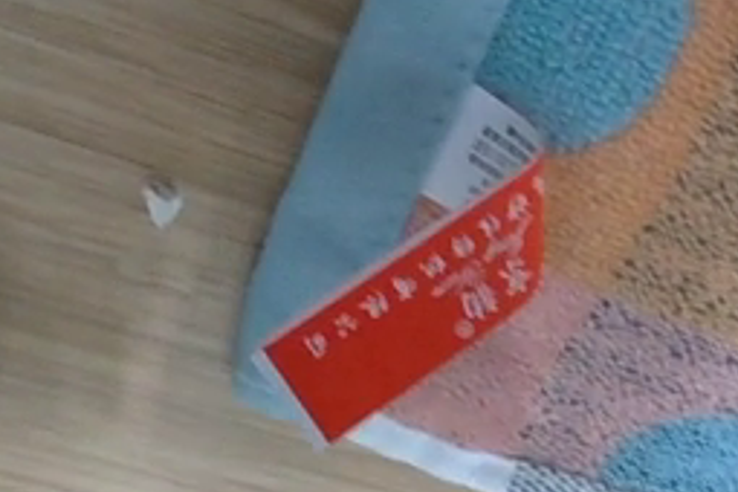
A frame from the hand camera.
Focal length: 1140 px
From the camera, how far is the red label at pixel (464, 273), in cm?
Around 14.1 cm

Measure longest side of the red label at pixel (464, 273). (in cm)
Around 3.8 cm

